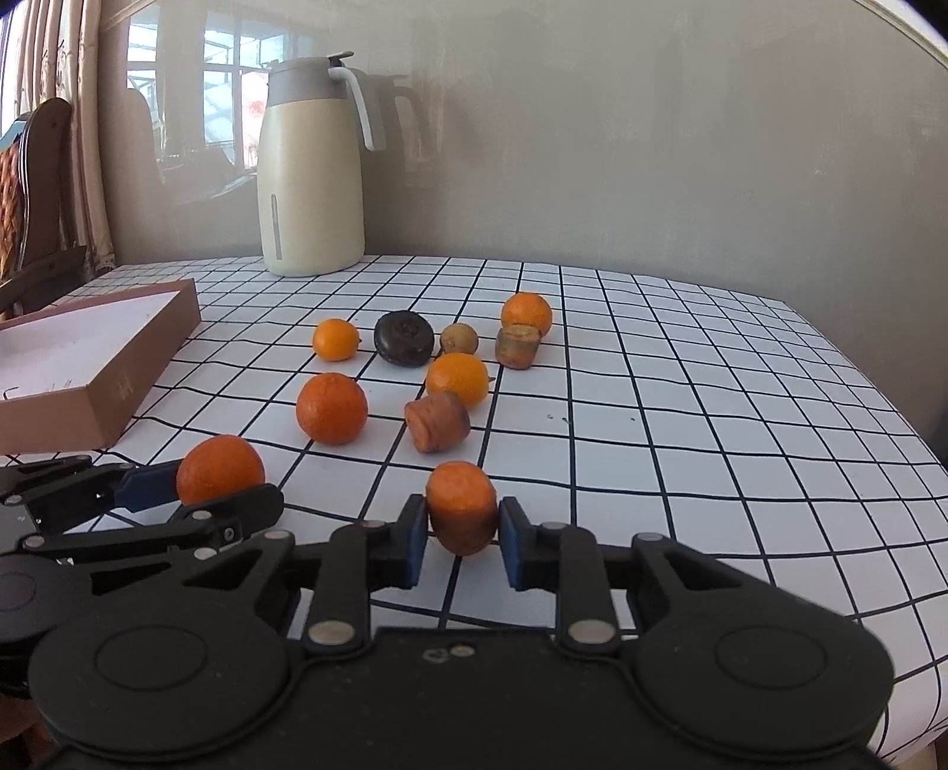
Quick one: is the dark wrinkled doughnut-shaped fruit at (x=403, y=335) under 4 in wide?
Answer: yes
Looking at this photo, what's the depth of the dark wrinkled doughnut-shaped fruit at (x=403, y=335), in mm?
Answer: 298 mm
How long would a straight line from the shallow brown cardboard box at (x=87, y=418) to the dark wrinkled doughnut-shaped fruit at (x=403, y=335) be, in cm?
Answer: 22.3 cm
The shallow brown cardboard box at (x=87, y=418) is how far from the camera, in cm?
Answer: 20.2 cm
